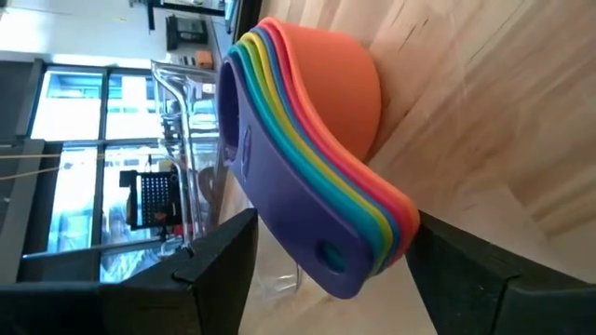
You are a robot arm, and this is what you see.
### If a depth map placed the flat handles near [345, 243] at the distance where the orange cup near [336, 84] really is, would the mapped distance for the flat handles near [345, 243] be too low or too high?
too high

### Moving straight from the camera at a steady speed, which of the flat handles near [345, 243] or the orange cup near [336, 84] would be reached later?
the orange cup

